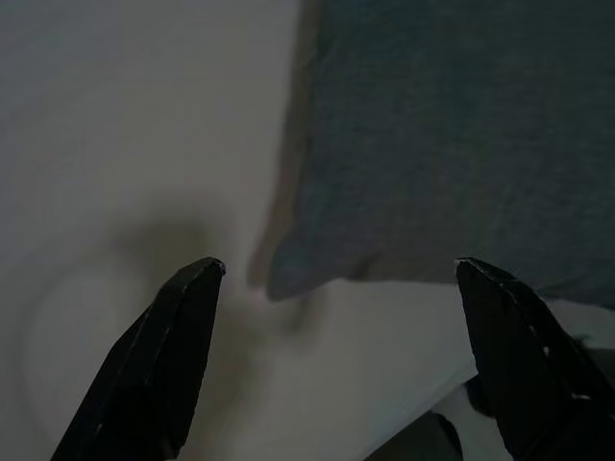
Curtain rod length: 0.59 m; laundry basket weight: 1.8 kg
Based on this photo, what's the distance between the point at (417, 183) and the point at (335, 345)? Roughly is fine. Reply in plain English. I get 10 centimeters.
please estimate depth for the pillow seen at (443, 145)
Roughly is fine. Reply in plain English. Looks like 20 centimeters.
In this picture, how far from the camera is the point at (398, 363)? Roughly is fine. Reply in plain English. Maybe 22 centimeters.
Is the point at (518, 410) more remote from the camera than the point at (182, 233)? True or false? false
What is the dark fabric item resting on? A pale, whitish surface
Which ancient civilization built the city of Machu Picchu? The Inca
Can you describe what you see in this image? In a dimly lit view, two black gripper fingers reach in from the bottom over a pale surface where a dark grey-teal fabric item, probably a pillow, is lying.
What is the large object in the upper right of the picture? It is a dark grey-teal fabric item with a pointed corner, which looks like a pillow or cushion.
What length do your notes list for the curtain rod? The curtain rod is listed as 0.59 m long.
